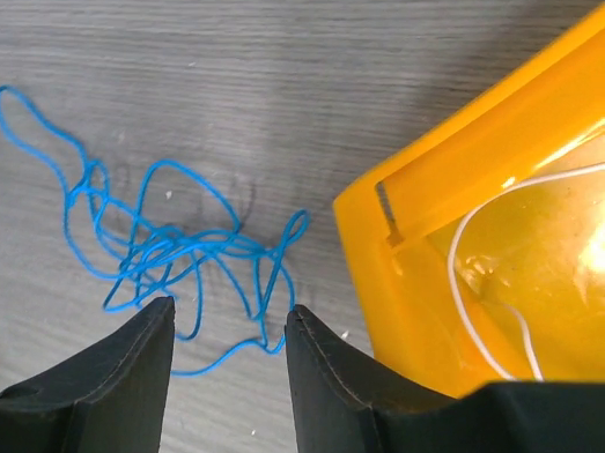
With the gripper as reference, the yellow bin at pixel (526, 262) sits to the right.
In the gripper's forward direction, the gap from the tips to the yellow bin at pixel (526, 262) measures 0.011 m.
